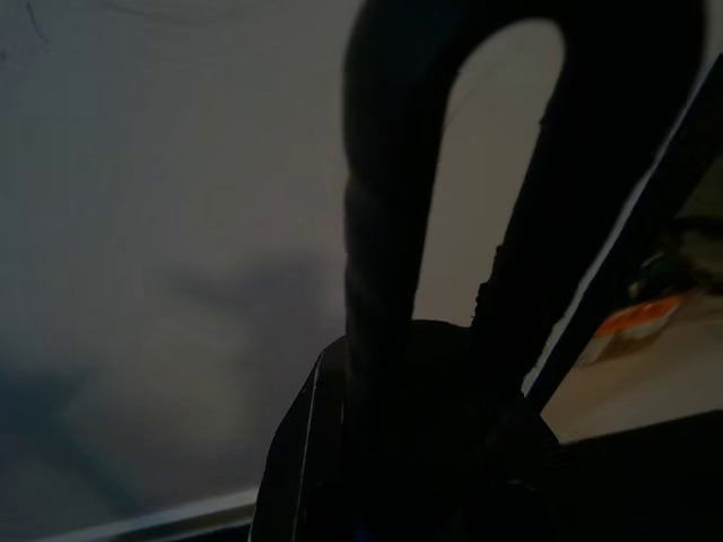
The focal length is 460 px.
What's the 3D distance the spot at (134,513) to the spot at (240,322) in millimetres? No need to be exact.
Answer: 399
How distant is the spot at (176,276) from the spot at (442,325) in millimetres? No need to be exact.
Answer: 244
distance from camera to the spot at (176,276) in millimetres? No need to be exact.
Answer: 282
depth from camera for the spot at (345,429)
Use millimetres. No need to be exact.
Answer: 71
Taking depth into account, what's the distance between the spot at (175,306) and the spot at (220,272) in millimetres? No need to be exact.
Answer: 44
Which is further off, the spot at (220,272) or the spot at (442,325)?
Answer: spot at (220,272)
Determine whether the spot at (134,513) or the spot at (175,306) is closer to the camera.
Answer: spot at (175,306)
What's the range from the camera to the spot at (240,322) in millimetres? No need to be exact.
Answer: 325
